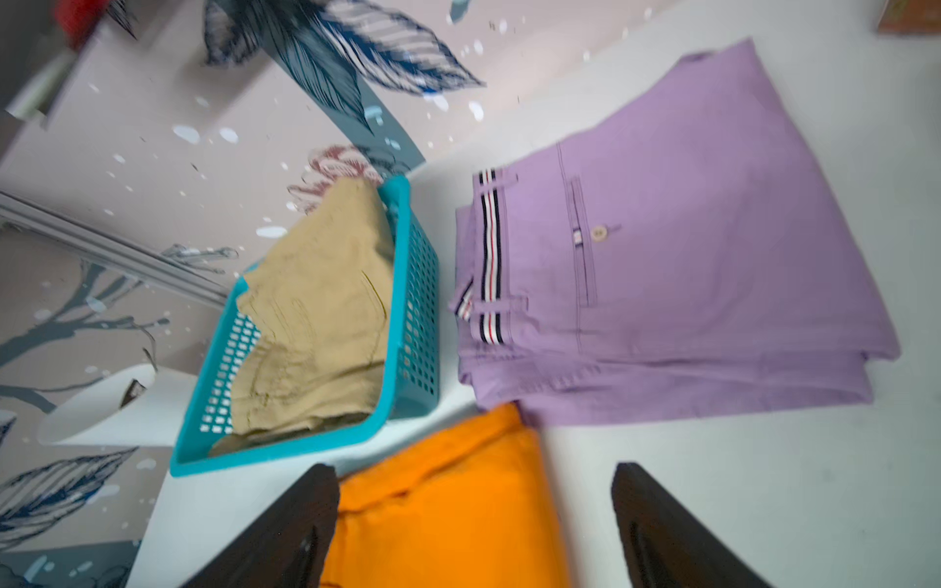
Q1. Fingertips to the turquoise basket seen at (417, 315), what's the distance? Tell me briefly.
A1. Around 229 millimeters to the turquoise basket seen at (417, 315).

